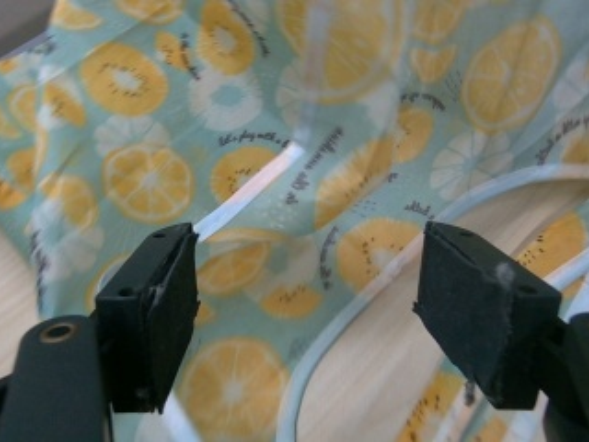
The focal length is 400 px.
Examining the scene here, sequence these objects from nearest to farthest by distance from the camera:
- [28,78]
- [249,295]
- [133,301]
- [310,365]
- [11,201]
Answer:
[133,301] → [310,365] → [249,295] → [11,201] → [28,78]

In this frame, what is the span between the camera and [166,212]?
217mm

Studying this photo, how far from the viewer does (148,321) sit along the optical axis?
0.227ft

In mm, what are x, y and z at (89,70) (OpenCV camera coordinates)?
(-116, -85, 220)

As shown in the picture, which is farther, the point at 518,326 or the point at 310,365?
the point at 310,365

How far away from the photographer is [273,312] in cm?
20.0

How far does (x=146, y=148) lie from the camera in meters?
0.221

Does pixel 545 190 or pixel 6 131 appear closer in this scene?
pixel 545 190

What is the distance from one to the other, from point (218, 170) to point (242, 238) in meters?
0.065

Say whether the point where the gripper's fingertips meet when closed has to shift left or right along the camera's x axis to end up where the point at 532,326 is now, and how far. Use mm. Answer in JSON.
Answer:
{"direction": "right", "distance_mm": 36}

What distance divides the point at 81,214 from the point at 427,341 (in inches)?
7.00

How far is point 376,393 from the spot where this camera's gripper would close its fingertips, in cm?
9.1

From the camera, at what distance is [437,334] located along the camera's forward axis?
9.4 cm

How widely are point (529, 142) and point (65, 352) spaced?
244 mm

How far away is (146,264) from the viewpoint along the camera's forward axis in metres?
0.079

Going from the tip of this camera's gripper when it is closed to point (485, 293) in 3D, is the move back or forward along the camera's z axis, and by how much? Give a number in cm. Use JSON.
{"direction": "back", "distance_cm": 3.7}

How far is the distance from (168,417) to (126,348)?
0.132m

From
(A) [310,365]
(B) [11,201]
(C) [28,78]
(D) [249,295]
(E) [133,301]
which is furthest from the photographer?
(C) [28,78]

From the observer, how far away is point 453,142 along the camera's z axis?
24.0 cm

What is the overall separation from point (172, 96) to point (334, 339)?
166mm

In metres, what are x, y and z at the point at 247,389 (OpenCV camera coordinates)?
(-0.022, 0.077, 0.180)

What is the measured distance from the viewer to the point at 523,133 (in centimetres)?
22.9

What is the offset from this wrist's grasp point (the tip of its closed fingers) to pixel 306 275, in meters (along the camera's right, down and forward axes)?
(0.001, 0.020, 0.093)

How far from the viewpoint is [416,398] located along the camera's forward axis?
16.6 centimetres

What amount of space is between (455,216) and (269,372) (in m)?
0.122

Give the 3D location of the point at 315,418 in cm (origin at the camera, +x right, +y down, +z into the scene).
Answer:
(0.9, 8.3, 16.8)

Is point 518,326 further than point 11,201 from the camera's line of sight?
No
